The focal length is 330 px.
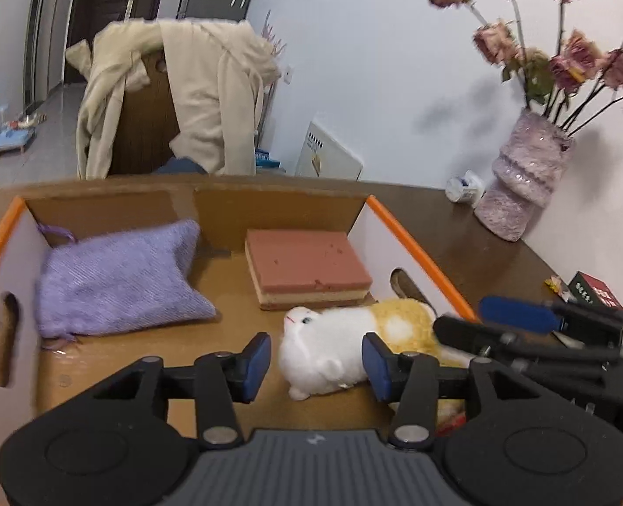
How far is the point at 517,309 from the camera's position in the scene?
0.172 meters

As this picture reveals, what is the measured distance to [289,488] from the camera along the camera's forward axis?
45 mm

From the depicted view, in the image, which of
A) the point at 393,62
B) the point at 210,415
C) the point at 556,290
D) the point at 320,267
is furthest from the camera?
the point at 393,62

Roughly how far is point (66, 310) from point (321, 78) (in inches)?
52.19

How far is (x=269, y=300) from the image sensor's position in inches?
9.78

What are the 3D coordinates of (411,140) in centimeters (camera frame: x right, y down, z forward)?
(28.0, -31.5, 85.2)

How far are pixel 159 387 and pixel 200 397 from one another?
0.016 m

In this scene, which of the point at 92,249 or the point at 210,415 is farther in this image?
the point at 92,249

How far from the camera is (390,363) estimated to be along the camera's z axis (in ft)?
0.339

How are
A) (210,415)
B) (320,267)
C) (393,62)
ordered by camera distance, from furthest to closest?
(393,62) → (320,267) → (210,415)

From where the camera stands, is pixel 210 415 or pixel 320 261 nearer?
pixel 210 415

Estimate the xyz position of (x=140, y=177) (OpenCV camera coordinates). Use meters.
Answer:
(-0.213, -0.094, 0.361)

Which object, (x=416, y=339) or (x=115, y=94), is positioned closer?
(x=416, y=339)

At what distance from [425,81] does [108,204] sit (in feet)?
2.774

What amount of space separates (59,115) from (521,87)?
3.333 metres

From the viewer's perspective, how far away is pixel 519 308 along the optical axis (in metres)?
0.171

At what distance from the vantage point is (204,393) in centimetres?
7.5

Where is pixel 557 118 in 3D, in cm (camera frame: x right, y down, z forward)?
(40.4, -22.7, 39.5)

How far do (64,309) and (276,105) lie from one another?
1.657 metres

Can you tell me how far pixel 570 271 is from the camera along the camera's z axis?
1.604ft

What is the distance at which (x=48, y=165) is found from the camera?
1.543 metres

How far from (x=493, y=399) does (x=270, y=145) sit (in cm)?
177.3

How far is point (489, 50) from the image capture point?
1.191ft
